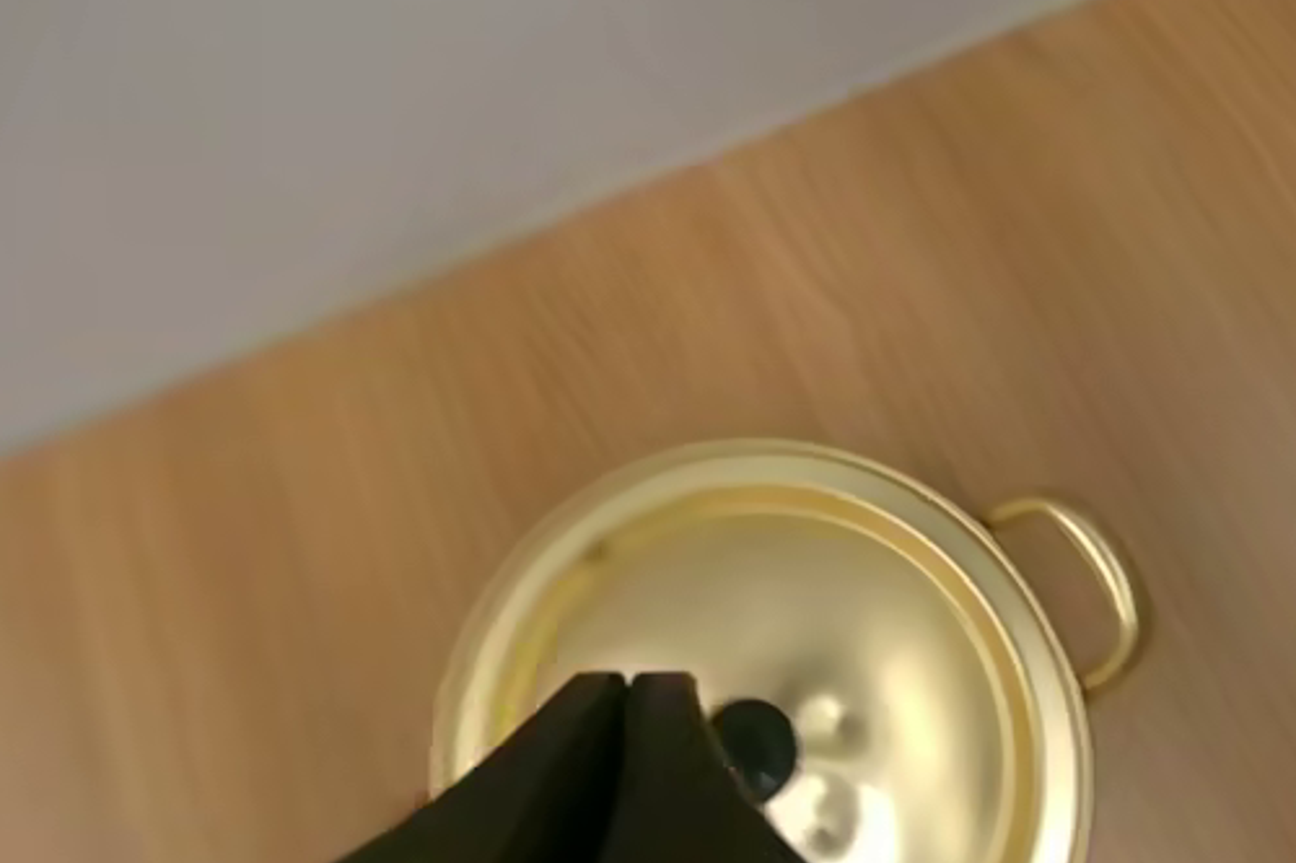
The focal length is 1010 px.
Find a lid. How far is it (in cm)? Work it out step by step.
Position in the image: (879, 664)
Endpoints: (510, 557), (1091, 779)
Apparent size = sqrt((1091 - 510)^2 + (779 - 557)^2) = 622 px
Actual size: about 16.6 cm
Distance from the camera = focal length * actual size / apparent size = 1010 * 16.6 / 622 = 27.0 cm
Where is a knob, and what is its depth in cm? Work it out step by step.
Position in the image: (755, 742)
Endpoints: (741, 699), (782, 792)
Apparent size = sqrt((782 - 741)^2 + (792 - 699)^2) = 102 px
Actual size: about 2.3 cm
Distance from the camera = focal length * actual size / apparent size = 1010 * 2.3 / 102 = 22.8 cm
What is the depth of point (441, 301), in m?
0.386
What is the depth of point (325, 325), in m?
0.387
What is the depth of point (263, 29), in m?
0.255
